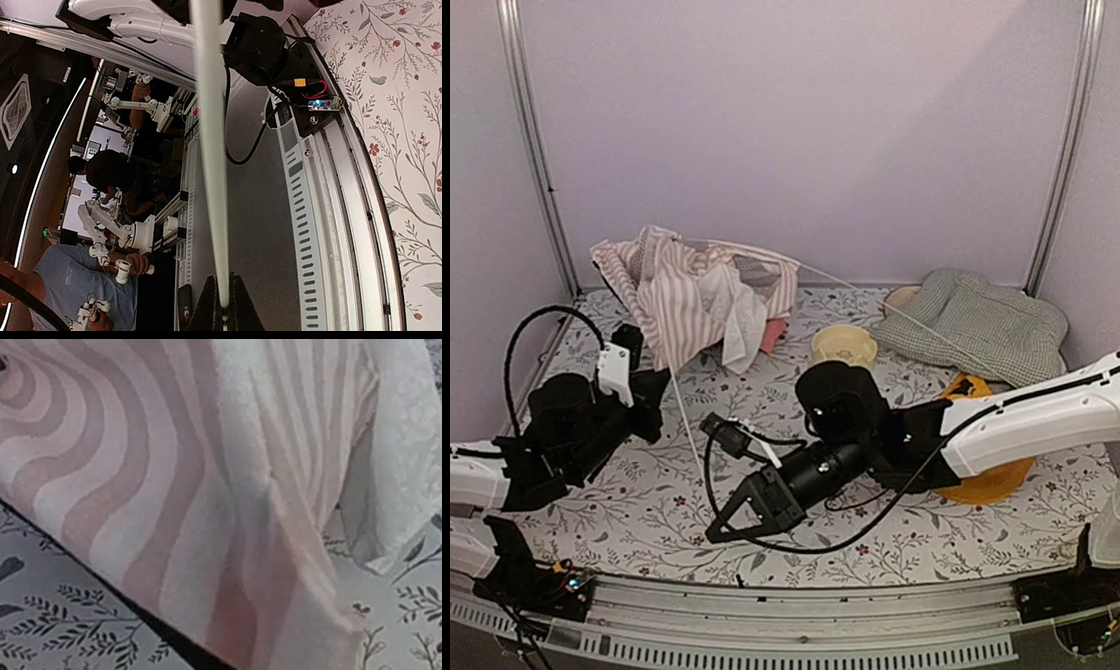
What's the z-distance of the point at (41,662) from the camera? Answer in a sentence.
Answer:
The z-distance from the camera to the point at (41,662) is 330 millimetres.
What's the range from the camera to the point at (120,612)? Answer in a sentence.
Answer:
The distance from the camera to the point at (120,612) is 357 millimetres.
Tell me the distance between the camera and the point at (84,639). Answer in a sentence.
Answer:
The camera depth at the point at (84,639) is 341 millimetres.
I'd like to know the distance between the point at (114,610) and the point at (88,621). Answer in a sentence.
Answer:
The direct distance between the point at (114,610) and the point at (88,621) works out to 19 millimetres.
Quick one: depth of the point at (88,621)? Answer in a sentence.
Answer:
From the viewpoint of this photo, the point at (88,621) is 351 millimetres away.
